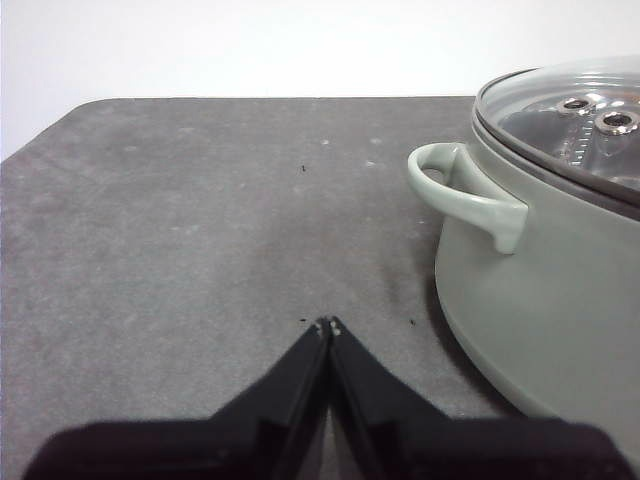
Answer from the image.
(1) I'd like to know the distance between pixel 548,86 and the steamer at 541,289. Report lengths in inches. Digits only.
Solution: 6.2
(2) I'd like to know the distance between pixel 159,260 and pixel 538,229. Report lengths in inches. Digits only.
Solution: 10.8
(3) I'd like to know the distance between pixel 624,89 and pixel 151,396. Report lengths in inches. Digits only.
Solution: 13.8
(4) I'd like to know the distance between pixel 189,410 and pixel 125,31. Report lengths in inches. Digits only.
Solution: 24.1
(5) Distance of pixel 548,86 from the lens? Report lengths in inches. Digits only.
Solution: 11.3
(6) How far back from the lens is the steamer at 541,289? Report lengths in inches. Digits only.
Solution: 7.6
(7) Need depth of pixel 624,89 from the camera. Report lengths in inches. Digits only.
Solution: 11.8
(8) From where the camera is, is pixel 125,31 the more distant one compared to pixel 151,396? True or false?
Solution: True.
